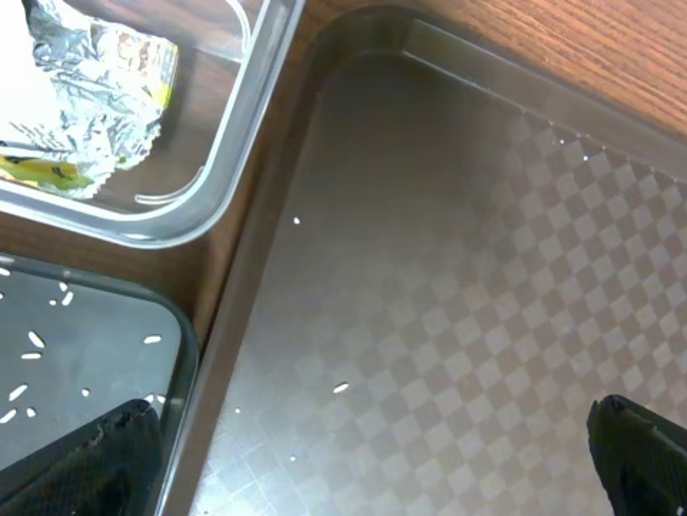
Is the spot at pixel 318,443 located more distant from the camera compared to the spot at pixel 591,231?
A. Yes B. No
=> B
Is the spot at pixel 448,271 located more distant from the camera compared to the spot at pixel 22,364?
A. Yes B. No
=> A
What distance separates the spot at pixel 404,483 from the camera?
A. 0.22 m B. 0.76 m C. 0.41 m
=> A
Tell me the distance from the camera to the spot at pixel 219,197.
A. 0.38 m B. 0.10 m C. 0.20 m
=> C
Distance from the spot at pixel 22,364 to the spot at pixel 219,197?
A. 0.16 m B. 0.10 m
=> B
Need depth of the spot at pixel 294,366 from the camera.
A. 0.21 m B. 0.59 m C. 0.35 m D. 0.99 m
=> A
